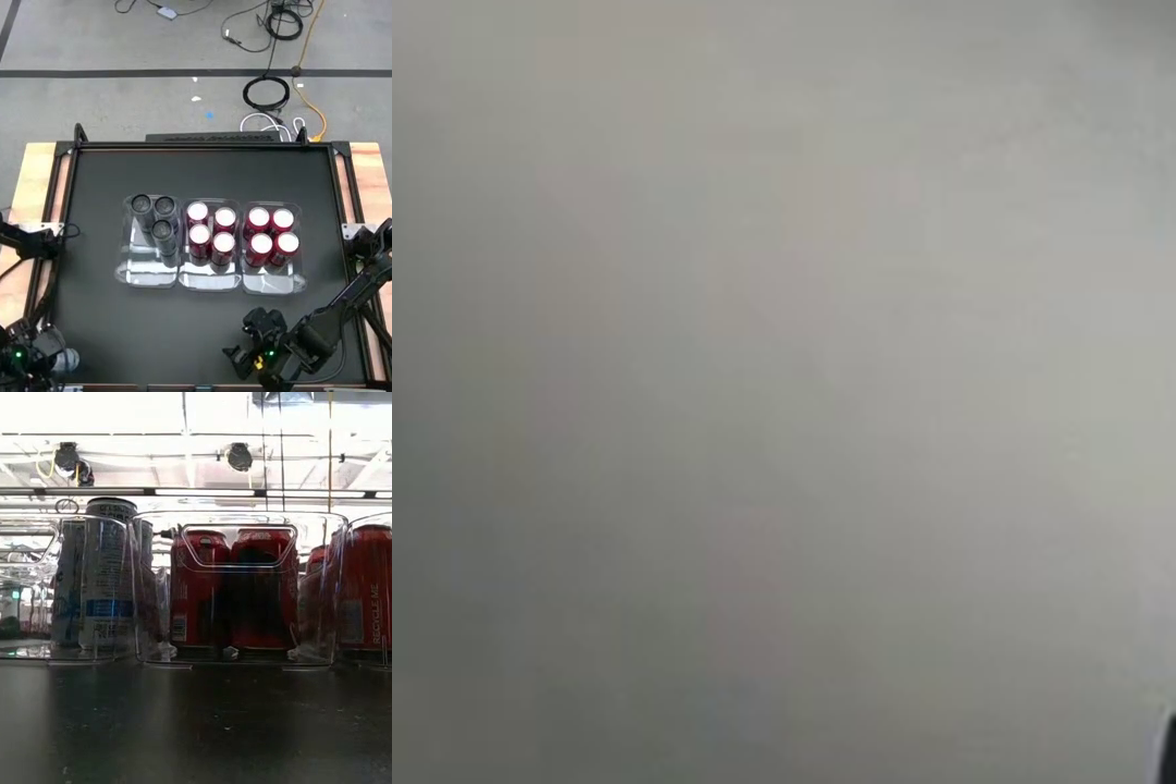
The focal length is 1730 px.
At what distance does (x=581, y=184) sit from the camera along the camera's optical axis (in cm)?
23.1

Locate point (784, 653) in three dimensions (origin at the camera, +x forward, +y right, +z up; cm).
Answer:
(20.8, -0.1, -3.1)

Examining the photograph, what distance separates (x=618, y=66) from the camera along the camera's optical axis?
0.234 meters

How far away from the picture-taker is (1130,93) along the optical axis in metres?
0.214

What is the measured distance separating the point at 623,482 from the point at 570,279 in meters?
0.029

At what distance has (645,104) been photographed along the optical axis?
23.1cm

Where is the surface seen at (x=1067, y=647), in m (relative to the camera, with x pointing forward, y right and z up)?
(0.201, 0.029, -0.028)

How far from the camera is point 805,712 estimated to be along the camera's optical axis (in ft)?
0.675

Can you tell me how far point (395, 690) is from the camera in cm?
21.9

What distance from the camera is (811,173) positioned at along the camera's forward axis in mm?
223

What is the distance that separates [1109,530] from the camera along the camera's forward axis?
7.98 inches

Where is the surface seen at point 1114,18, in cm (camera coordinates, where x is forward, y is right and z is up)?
(21.7, 3.6, 4.3)

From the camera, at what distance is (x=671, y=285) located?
0.224 metres
